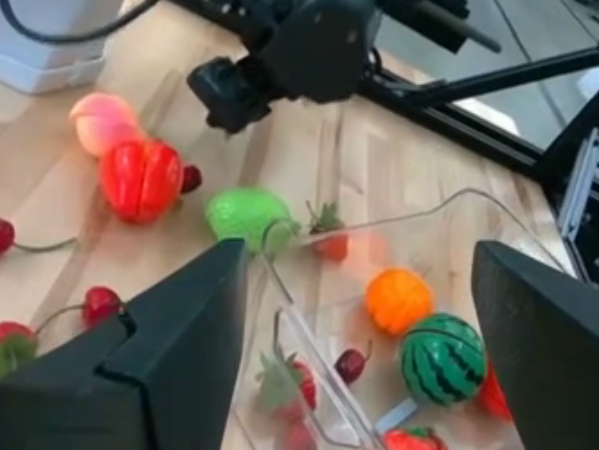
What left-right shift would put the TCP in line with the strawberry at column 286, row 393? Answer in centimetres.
Left by 2.5 centimetres
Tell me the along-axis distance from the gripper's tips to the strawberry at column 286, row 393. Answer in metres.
Roughly 0.202 metres
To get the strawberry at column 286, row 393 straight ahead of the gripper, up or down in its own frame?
Down
